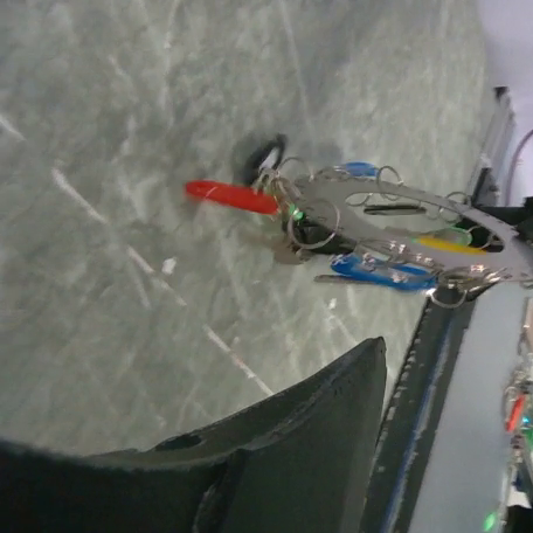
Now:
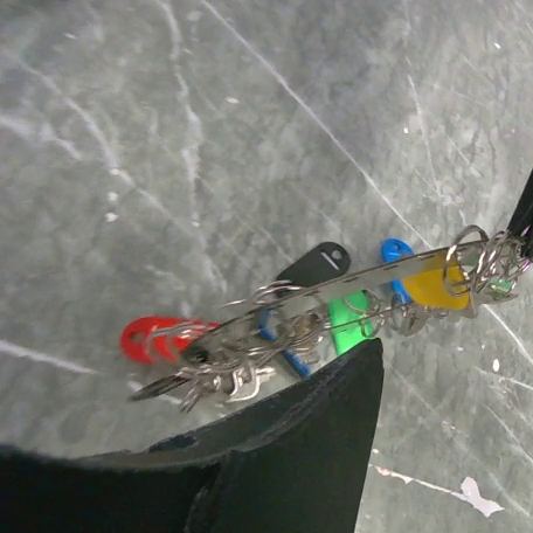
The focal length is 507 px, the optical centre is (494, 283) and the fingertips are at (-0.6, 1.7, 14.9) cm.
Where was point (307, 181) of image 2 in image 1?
[264, 66]
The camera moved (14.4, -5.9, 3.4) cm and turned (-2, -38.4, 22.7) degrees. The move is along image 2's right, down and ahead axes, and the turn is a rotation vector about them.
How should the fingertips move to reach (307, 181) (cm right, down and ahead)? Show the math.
Same point in image 1: (264, 66)
Lens distortion: small
Without the rotation = (264, 66) rotated by (2, 38.4, -22.7) degrees = (548, 101)
Shift in x = 548 - 307 = 241 px
Pixels from centre = 548 - 494 = 54 px
Depth = (focal length * move right - pixels from centre * move ahead) / shift = (507 * 14.4 - 54 * 3.4) / 241 = (7300.8 - 183.6) / 241 = 7117.2 / 241 = 29.5 cm
Right of the camera = (x - centre x) * depth / focal length = (307 - 494) * 29.5 / 507 = -10.9 cm
Down from the camera = (y - centre y) * depth / focal length = (181 - 283) * 29.5 / 507 = -5.9 cm
Offset = (right, down, depth) - fingertips = (-10.9, -5.9, 29.5) - (-0.6, 1.7, 14.9) = (-10.3, -7.6, 14.6) cm
Between the fingers? no
